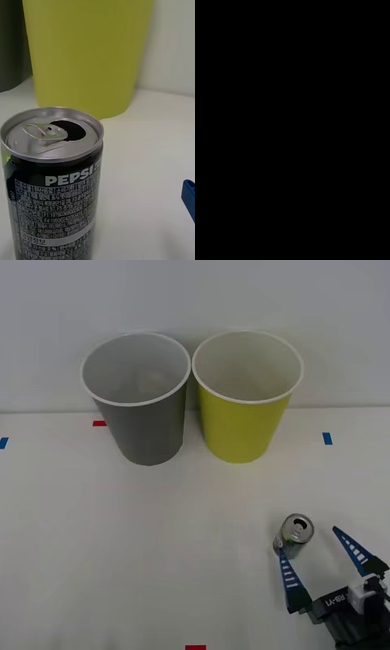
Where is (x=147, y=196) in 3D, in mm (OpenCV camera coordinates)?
(46, 61, 235)

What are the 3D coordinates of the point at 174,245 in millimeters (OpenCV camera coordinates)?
(58, 86, 192)

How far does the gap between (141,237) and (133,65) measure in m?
0.24

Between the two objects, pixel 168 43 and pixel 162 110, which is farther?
pixel 168 43

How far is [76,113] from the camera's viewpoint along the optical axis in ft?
0.46

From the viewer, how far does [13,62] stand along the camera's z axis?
0.43m

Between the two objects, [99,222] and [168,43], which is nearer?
[99,222]

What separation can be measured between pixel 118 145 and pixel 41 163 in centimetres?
20.8

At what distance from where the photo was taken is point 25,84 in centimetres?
47.3

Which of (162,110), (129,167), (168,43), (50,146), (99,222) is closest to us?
(50,146)

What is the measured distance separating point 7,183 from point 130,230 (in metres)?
0.12

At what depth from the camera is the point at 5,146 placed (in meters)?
0.11

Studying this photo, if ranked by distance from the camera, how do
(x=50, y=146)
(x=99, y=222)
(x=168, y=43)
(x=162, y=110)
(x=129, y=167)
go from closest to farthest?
(x=50, y=146)
(x=99, y=222)
(x=129, y=167)
(x=162, y=110)
(x=168, y=43)

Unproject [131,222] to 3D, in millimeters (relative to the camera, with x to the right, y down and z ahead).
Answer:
(28, 75, 208)

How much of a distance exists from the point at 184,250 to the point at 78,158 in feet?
0.43

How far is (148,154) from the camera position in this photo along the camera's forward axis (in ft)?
0.97

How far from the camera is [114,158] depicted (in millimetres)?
283

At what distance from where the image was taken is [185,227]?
207mm

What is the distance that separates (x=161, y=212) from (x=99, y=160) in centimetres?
12.2

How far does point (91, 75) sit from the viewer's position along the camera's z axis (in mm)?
327

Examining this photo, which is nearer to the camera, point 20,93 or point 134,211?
point 134,211

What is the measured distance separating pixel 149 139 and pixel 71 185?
22.7 cm

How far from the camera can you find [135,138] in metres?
0.33
